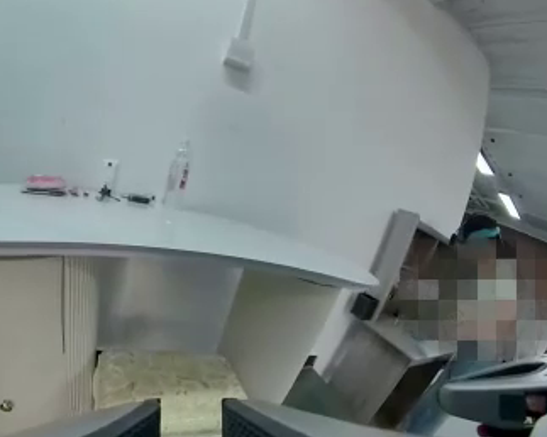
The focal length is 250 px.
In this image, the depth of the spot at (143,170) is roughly 0.74m.
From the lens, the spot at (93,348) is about 0.44m away.
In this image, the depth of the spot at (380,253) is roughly 1.39m.
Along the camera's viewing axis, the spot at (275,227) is 1.03m out.
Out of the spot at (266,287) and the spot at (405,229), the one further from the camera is the spot at (405,229).
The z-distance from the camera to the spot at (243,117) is 0.89m.
